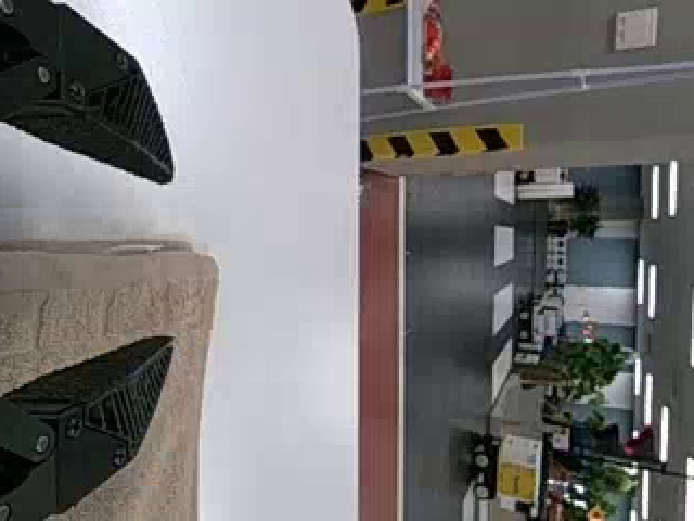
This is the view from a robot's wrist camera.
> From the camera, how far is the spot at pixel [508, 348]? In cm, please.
I'd say 772.6 centimeters.
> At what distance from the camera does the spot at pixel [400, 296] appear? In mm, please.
The spot at pixel [400, 296] sits about 3071 millimeters away.
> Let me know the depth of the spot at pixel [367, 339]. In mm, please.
Its depth is about 2629 millimeters.
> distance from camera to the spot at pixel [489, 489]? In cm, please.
It's roughly 529.7 centimeters from the lens.
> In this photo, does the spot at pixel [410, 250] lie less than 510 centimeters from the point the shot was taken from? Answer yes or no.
yes
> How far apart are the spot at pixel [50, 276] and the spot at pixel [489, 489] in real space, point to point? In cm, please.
I get 598.0 centimeters.
